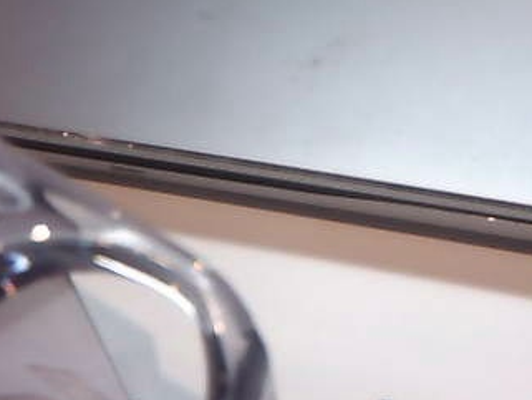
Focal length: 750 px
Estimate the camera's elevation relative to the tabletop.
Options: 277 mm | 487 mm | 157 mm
157 mm
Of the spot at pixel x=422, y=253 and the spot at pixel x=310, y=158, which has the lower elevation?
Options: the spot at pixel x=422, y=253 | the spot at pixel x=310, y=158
the spot at pixel x=422, y=253
